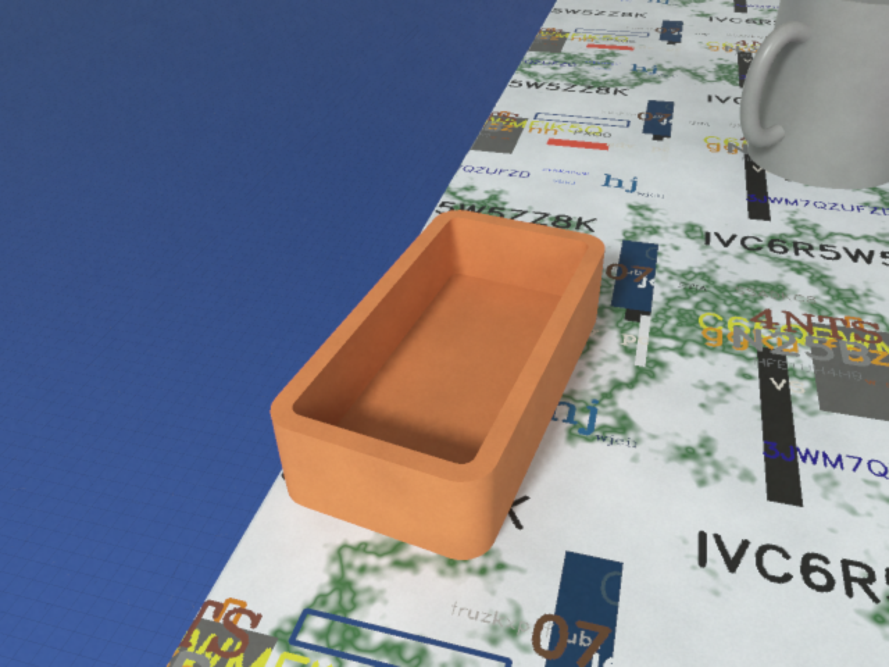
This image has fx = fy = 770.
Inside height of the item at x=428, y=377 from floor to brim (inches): 1.2 in
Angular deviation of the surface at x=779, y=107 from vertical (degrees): 1 degree
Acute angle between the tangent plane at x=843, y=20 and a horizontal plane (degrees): 90 degrees
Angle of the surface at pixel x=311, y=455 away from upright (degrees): 0 degrees
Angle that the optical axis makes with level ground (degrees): 38 degrees
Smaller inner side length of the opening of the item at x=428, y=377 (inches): 2.5 in
